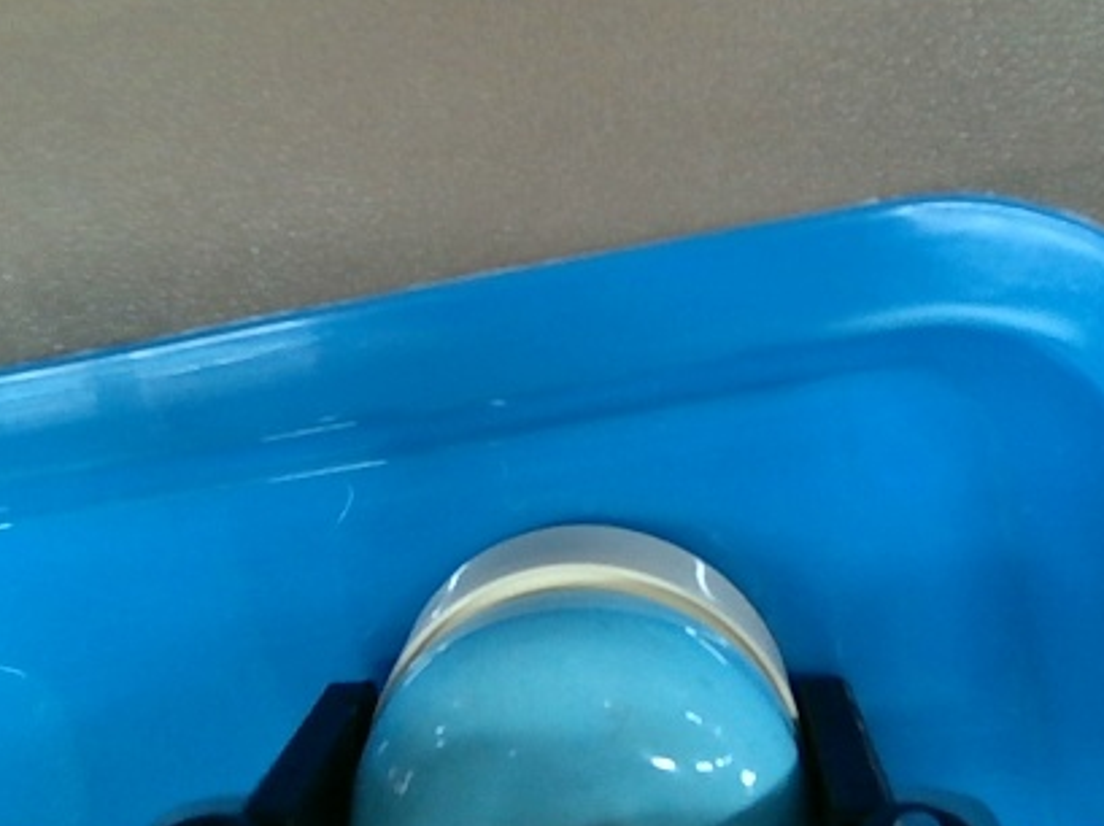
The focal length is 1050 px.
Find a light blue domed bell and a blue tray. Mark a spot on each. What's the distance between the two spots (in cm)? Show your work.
Light blue domed bell: at (584, 770), depth ≈ 11.7 cm
Blue tray: at (1056, 498), depth ≈ 13.5 cm
Gap across the image ≈ 6.6 cm
Depth gap = 13.5 - 11.7 = 1.8 cm
Total distance = √(gap across the image² + depth gap²) = √(6.6² + 1.8²) = 6.8 cm
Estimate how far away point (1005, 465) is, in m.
0.141
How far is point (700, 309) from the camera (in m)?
0.115
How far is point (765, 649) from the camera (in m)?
0.138
